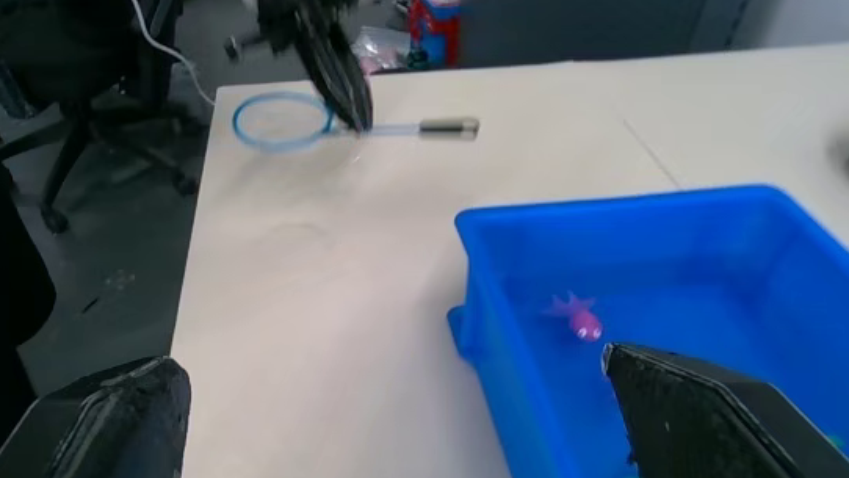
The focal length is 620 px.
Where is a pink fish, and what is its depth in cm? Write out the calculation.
Pixel: (585, 323)
Edges: (555, 296), (602, 330)
Span in the image = √((602 - 555)² + (330 - 296)²) = 58 px
True span ≈ 3.3 cm
Depth = focal length · true span / span in the image = 620 · 3.3 / 58 = 35.3 cm
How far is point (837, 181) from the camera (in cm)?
48.6
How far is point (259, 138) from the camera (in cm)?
54.4
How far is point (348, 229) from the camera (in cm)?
44.7
